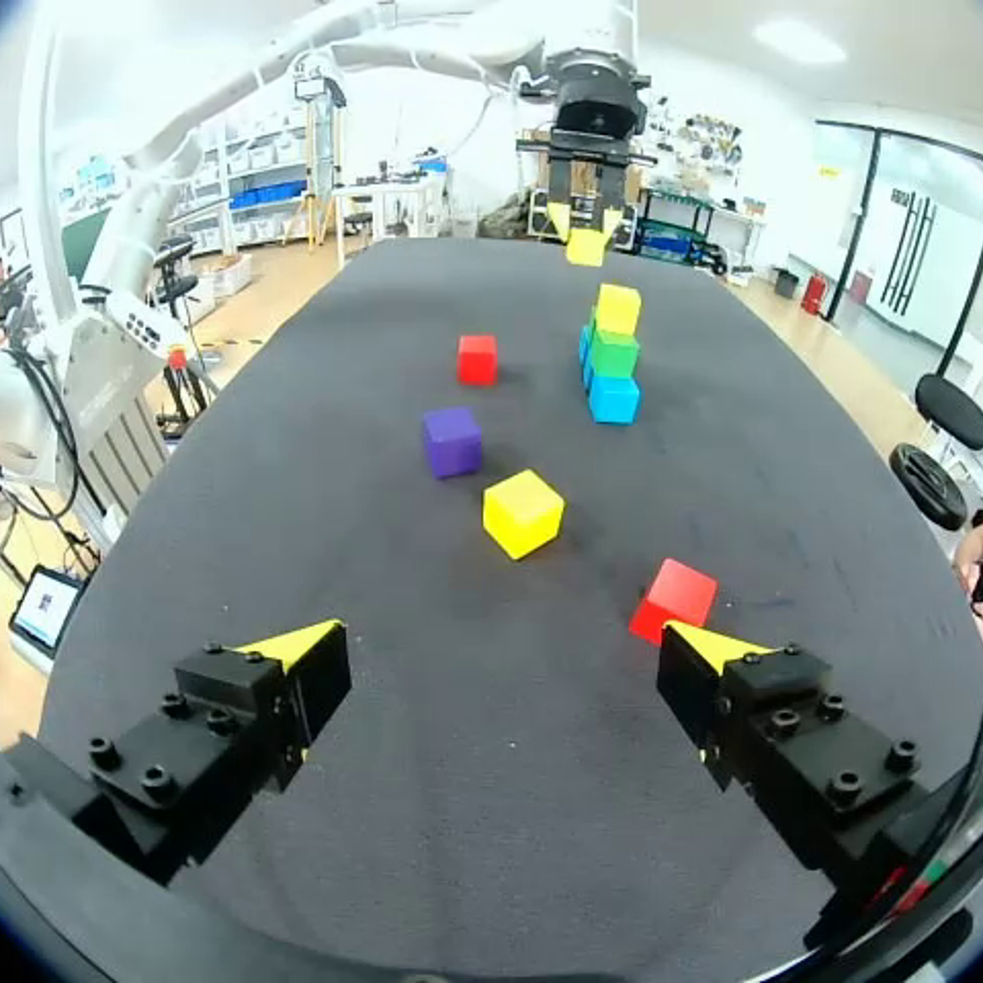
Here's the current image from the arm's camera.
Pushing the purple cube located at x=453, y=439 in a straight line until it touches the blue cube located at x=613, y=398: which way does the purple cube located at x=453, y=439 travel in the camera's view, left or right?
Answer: right
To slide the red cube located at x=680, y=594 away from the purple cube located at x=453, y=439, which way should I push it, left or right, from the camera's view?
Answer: right
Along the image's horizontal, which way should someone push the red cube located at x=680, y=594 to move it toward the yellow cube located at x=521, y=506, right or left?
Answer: left
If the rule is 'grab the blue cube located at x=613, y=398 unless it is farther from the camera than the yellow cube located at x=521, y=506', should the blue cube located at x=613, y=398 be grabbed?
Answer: no
